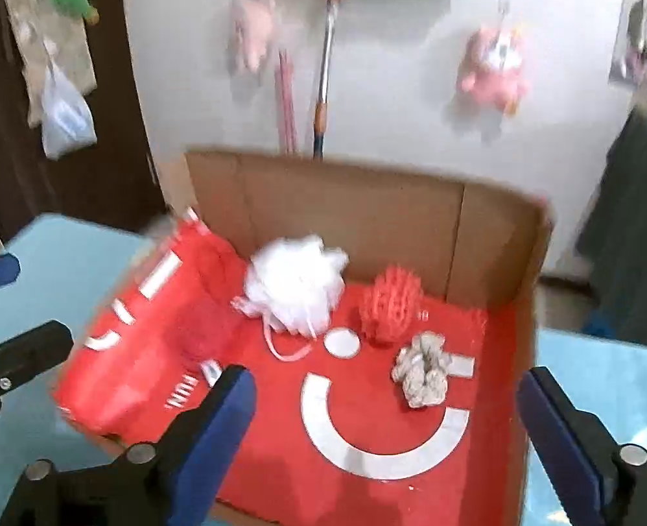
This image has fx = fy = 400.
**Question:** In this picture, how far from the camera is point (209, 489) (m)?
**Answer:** about 0.078m

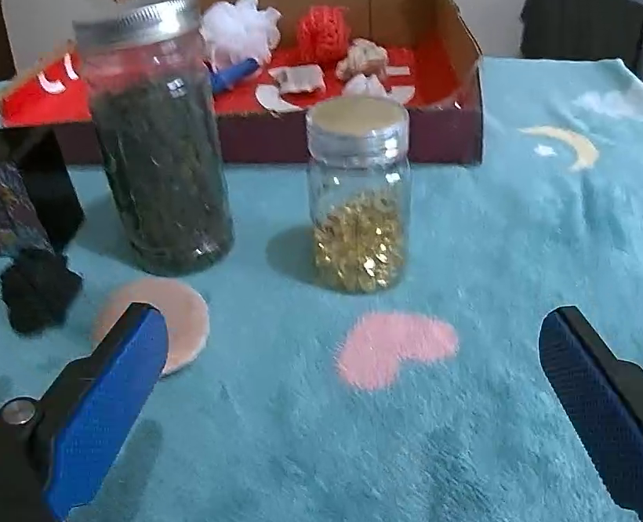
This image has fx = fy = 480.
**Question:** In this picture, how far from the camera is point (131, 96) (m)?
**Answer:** about 0.174m

